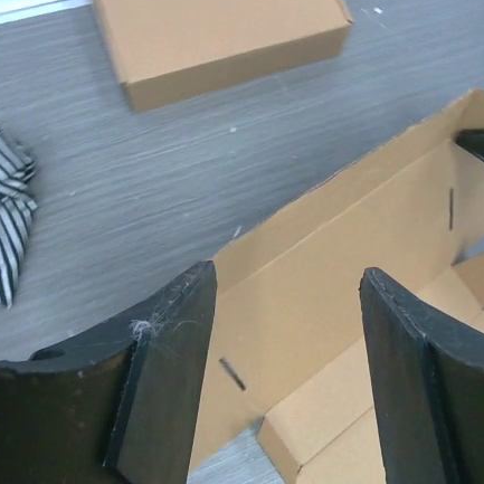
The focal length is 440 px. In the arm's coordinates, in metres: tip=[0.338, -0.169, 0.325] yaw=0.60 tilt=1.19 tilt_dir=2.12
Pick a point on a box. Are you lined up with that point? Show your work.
Box: pixel (198, 20)
Going straight down, the gripper lands at: (253, 314)
Offset right in the picture ~ -0.065 m
Offset up in the picture ~ 0.309 m
Picture right, in the arm's axes = (cos(yaw), sin(yaw)) = (cos(0.60), sin(0.60)) = (0.825, 0.565)
Picture up, in the arm's axes = (-sin(yaw), cos(yaw)) = (-0.565, 0.825)
Move = offset right * picture right + offset up * picture up = -0.065 * (0.825, 0.565) + 0.309 * (-0.565, 0.825) = (-0.228, 0.218) m
New position = tip + move = (0.338, -0.169) + (-0.228, 0.218) = (0.110, 0.049) m
Length of the move = sqrt((-0.228)**2 + 0.218**2) = 0.315 m
Lined up (within 0.02 m)? 0.315 >= 0.02, so no
